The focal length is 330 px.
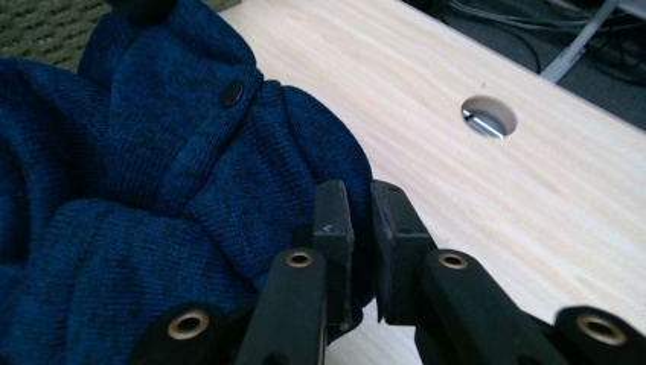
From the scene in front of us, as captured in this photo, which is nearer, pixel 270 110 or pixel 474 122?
pixel 270 110

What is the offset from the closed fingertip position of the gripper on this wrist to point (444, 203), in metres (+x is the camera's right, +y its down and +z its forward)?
(0.082, 0.009, 0.135)

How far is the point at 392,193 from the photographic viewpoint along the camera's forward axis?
91mm

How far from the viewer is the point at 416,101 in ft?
0.993

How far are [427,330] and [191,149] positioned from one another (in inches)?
3.37

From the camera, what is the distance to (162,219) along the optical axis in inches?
3.93

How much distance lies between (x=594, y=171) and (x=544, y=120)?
0.059 meters

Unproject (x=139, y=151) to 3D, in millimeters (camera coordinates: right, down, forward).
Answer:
(-62, -10, 112)

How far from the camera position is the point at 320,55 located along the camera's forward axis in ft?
1.081

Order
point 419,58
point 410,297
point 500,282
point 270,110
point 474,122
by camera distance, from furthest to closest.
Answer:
point 419,58 > point 474,122 > point 500,282 > point 270,110 > point 410,297

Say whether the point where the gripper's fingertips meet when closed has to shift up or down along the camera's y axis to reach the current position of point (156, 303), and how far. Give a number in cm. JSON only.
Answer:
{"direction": "down", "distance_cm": 2.6}

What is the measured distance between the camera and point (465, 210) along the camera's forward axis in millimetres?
245

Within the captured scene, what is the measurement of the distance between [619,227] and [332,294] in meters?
0.276

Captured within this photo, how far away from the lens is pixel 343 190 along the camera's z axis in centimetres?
9.0

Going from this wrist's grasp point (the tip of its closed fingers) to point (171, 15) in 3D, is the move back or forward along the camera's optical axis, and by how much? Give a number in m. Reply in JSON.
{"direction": "forward", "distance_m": 0.019}

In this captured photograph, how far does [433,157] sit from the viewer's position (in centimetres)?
27.0

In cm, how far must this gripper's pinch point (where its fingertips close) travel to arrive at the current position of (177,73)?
8.1

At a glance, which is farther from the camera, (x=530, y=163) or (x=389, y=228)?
(x=530, y=163)

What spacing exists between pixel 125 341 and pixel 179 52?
0.338 feet

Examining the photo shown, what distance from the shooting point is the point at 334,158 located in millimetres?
98

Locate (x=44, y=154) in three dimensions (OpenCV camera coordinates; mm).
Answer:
(-90, -9, 106)

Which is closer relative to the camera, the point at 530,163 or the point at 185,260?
the point at 185,260

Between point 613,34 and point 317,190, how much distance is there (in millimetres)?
2094

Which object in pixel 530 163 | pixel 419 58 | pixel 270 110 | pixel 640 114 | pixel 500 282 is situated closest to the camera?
pixel 270 110

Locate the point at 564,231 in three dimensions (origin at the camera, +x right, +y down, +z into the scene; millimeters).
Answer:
(176, 36, 239)

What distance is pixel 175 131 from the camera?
4.50 inches

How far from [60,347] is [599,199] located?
0.332 m
